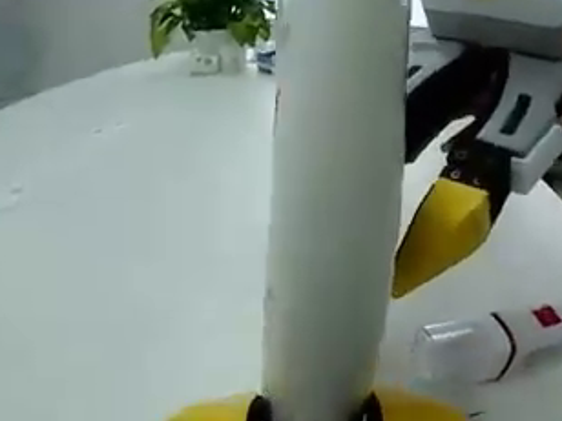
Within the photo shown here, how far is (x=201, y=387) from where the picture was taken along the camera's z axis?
0.17 meters

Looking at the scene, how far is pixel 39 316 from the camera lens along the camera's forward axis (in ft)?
0.65

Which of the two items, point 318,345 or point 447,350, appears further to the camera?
point 447,350

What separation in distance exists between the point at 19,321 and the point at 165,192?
0.19 m

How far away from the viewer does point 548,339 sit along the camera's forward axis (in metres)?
0.15

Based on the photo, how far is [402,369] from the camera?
0.17 meters

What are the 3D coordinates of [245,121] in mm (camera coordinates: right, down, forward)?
(-55, -135, 573)

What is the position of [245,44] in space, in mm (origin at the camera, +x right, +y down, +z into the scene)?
(-109, -482, 1045)

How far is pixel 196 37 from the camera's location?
1051 mm

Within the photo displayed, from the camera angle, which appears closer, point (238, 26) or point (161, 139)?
point (161, 139)

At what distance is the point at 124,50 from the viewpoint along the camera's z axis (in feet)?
7.84

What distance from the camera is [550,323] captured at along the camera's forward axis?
15.3cm

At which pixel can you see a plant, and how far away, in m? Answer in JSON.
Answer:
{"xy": [223, 8], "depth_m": 1.007}

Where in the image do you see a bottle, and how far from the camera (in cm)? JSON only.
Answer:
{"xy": [509, 341], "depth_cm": 14.9}

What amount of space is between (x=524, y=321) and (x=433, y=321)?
0.06 meters

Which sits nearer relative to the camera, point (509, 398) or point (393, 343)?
point (509, 398)

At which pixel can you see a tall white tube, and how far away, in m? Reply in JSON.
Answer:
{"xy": [333, 104], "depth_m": 0.067}

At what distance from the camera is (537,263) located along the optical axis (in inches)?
9.71

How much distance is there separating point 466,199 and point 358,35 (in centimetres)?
8.3

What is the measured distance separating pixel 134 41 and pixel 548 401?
280.9cm
